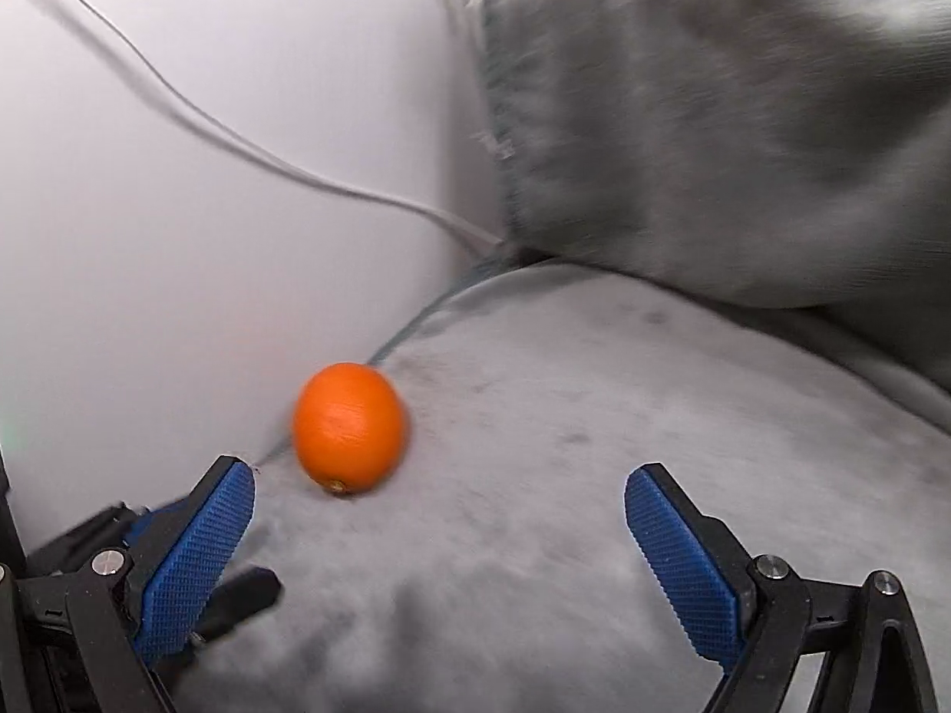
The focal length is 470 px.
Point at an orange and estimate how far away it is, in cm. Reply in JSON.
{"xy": [349, 421], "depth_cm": 24.0}
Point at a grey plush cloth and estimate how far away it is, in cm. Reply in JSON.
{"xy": [806, 109], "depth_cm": 12.4}
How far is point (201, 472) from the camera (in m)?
0.292
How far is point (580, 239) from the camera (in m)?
0.286
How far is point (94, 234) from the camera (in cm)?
20.6
